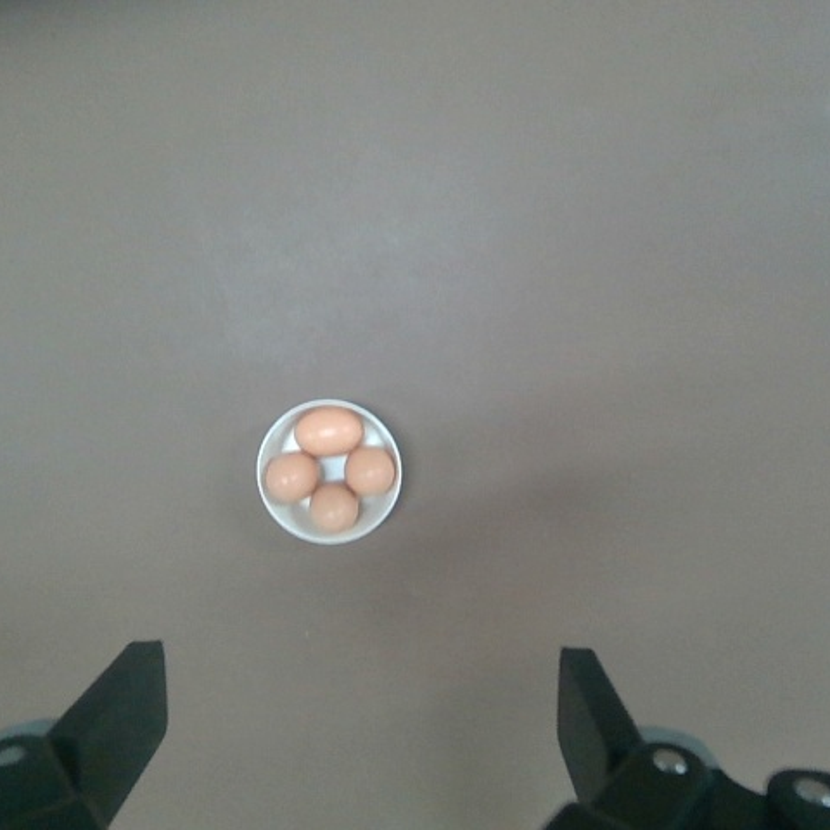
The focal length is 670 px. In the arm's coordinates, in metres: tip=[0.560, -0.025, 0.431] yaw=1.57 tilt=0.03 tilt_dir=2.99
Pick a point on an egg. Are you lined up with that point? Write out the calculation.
Egg: pixel (329, 431)
Going straight down, the gripper lands at: (392, 449)
Offset right in the image ≈ -0.051 m
Offset up in the image ≈ 0.017 m
Image right, in the arm's axes = (cos(yaw), sin(yaw)) = (cos(1.57), sin(1.57)) = (0.001, 1.000)
Image up, in the arm's axes = (-sin(yaw), cos(yaw)) = (-1.000, 0.001)
Move = offset right × image right + offset up × image up = -0.051 × (0.001, 1.000) + 0.017 × (-1.000, 0.001) = (-0.017, -0.051) m
New position = tip + move = (0.560, -0.025) + (-0.017, -0.051) = (0.543, -0.076) m
Length of the move = √((-0.017)² + (-0.051)²) = 0.054 m
Lined up (within 0.02 m)? 0.054 ≥ 0.02, so no
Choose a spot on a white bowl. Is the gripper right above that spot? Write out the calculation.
White bowl: pixel (376, 509)
Going straight down, the gripper lands at: (392, 449)
Offset right in the image ≈ -0.015 m
Offset up in the image ≈ -0.051 m
Image right, in the arm's axes = (cos(yaw), sin(yaw)) = (cos(1.57), sin(1.57)) = (0.001, 1.000)
Image up, in the arm's axes = (-sin(yaw), cos(yaw)) = (-1.000, 0.001)
Move = offset right × image right + offset up × image up = -0.015 × (0.001, 1.000) + (-0.051) × (-1.000, 0.001) = (0.051, -0.015) m
New position = tip + move = (0.560, -0.025) + (0.051, -0.015) = (0.611, -0.040) m
Length of the move = √(0.051² + (-0.015)²) = 0.053 m
Lined up (within 0.02 m)? 0.053 ≥ 0.02, so no
